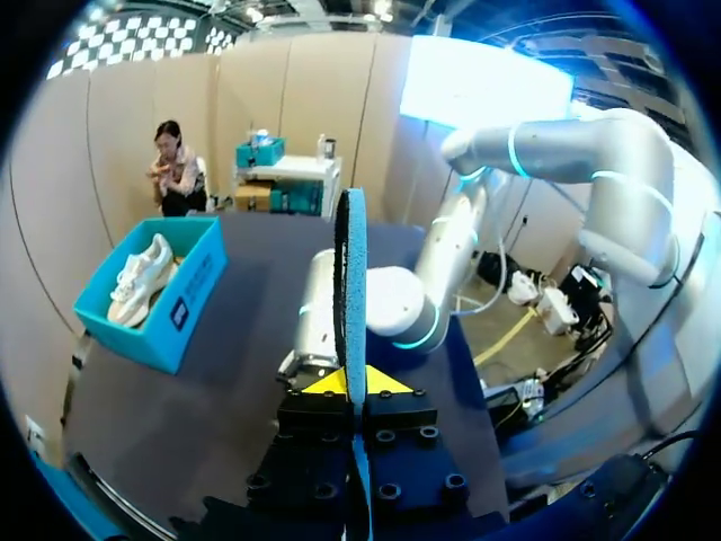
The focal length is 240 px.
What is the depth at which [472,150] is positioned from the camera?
1.269ft

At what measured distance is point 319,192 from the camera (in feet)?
5.459

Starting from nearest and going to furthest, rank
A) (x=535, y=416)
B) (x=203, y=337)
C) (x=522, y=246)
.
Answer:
(x=203, y=337) < (x=535, y=416) < (x=522, y=246)

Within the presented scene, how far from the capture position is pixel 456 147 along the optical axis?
1.387ft

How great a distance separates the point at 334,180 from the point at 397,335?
5.291 feet

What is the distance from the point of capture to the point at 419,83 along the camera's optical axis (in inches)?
44.02

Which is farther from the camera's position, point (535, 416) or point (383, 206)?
point (383, 206)

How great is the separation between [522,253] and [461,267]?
7.533 ft

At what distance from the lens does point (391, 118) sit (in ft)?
5.338

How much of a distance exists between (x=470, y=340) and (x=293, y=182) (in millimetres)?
1754

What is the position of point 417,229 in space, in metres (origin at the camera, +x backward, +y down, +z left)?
(-0.946, -0.191, -0.240)

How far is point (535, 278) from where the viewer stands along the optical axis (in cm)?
211.3

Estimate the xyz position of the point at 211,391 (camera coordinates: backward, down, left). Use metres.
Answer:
(-0.346, 0.217, 0.277)

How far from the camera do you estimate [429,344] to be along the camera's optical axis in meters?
0.373

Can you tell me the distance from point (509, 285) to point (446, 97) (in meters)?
1.712

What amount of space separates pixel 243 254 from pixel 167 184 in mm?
1080

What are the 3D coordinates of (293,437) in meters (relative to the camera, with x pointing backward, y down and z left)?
(-0.067, 0.056, 0.023)

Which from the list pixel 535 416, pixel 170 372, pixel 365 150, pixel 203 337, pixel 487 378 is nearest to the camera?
pixel 170 372

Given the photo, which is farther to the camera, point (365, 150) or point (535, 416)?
point (365, 150)

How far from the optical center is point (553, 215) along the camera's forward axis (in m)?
1.752

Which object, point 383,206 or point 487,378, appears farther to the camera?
point 383,206

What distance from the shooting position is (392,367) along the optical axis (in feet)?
1.498

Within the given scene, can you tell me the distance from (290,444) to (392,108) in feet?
6.825
